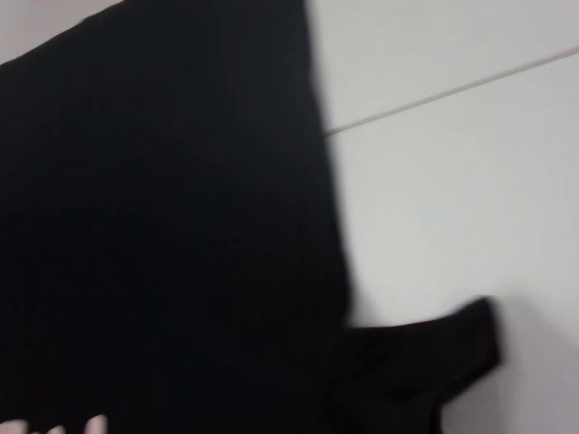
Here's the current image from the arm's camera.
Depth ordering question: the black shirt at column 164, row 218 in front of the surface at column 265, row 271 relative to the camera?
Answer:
no
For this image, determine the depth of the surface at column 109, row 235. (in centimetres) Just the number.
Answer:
44.4
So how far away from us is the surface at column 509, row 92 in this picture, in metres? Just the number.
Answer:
0.336
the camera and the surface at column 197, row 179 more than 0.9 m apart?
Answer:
no
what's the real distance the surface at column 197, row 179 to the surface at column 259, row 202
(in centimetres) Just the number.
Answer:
6.8
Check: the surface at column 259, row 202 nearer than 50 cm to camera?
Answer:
yes
